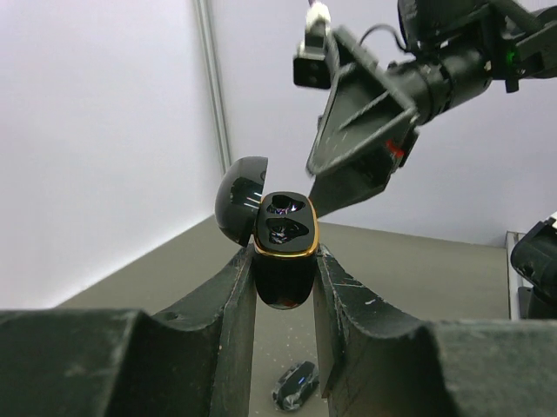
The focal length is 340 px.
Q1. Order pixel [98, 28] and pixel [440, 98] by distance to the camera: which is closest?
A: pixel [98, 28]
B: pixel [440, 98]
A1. B

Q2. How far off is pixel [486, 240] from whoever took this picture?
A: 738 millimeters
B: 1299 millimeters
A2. A

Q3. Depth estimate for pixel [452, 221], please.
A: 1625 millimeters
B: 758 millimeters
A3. B

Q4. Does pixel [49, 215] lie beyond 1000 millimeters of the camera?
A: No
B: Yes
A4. A

